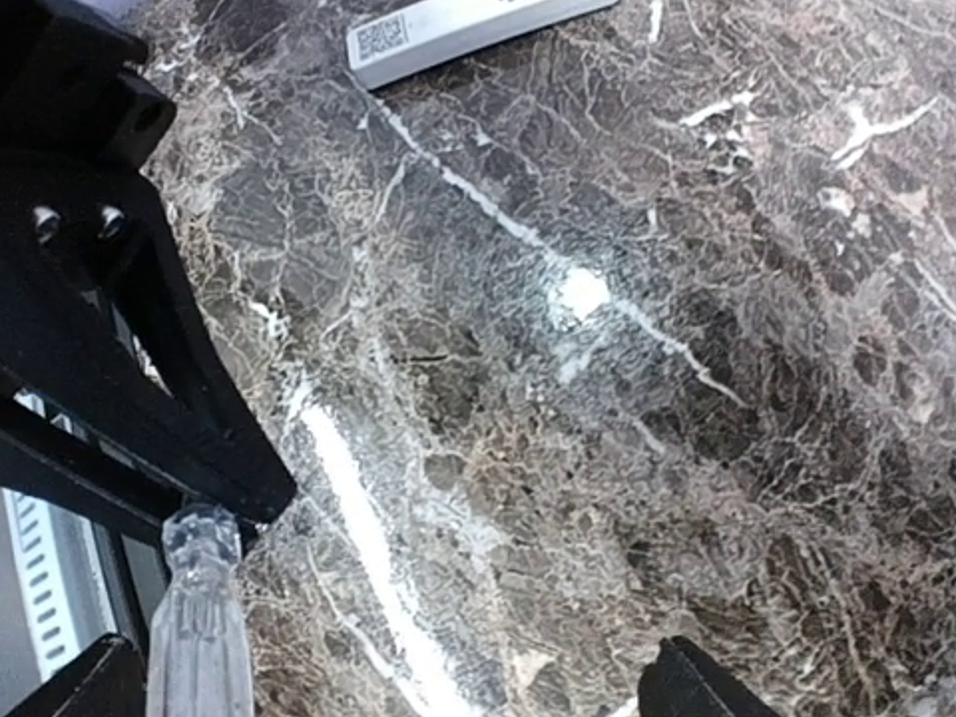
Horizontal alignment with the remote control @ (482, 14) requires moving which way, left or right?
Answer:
right
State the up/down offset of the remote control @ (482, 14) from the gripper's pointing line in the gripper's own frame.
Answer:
9.6 cm up
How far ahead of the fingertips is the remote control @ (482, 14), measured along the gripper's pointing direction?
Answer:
roughly 30.3 cm
